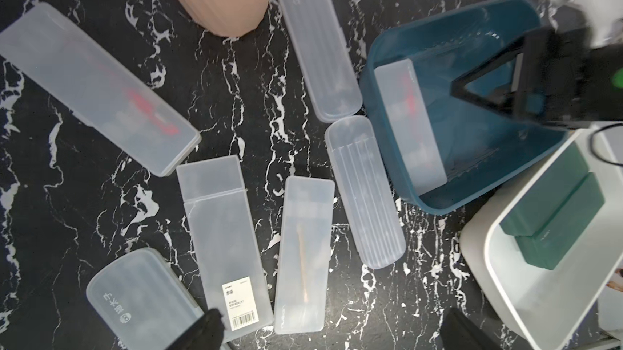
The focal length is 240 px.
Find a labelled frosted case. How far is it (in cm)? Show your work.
Position in the image: (84, 73)
Opposite edges: (75, 115), (118, 62)
Size in the image = sqrt((118 - 75)^2 + (115 - 62)^2) = 68 px
Actual size ≈ 7.0 cm
Distance from the camera = focal length * actual size / size in the image = 240 * 7.0 / 68 = 24.7 cm
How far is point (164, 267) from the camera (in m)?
0.291
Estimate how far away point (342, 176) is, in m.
0.364
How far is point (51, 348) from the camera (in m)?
0.267
